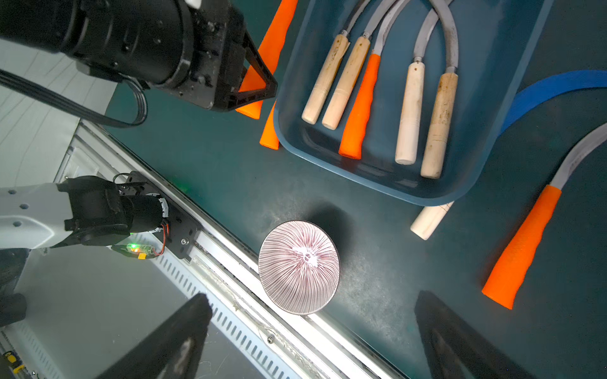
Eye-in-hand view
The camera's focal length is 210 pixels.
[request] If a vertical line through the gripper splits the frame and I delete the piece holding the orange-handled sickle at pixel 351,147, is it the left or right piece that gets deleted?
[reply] right
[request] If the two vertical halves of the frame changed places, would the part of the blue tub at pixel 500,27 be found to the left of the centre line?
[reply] yes
